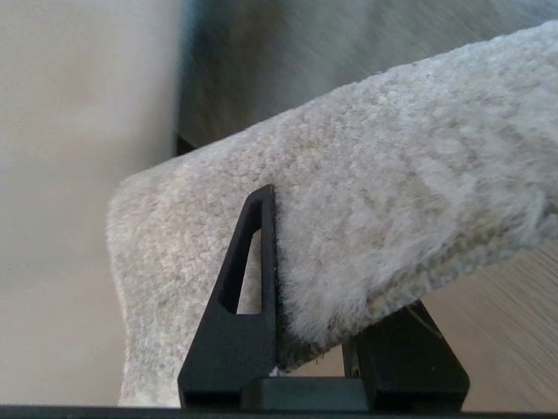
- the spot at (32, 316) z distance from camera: 272 mm
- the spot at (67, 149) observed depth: 226 mm
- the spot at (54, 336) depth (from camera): 301 mm
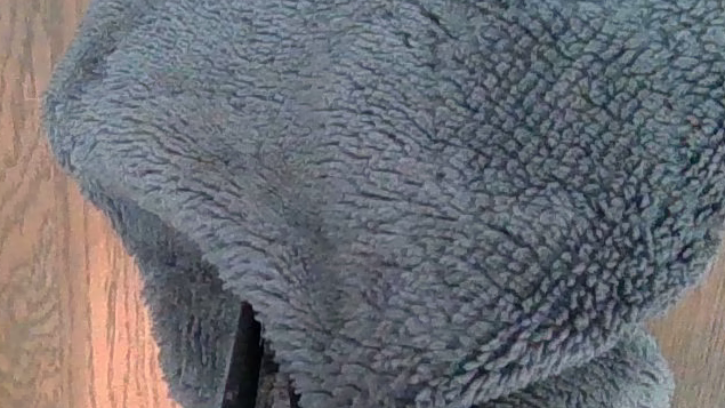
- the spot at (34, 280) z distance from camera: 477 mm
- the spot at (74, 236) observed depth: 470 mm
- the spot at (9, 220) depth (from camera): 462 mm
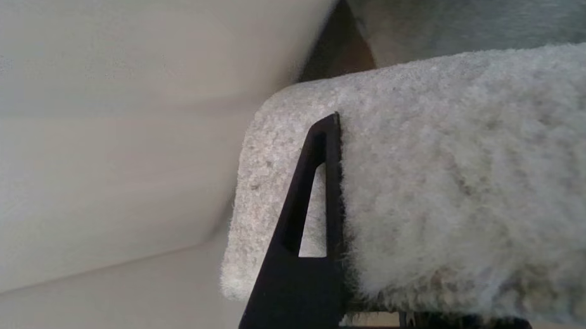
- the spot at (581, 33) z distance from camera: 245 mm
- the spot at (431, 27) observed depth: 366 mm
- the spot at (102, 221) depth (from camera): 404 mm
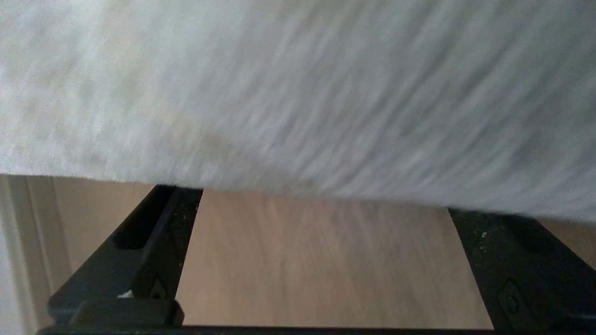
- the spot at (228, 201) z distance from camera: 213 mm
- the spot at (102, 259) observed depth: 69 mm
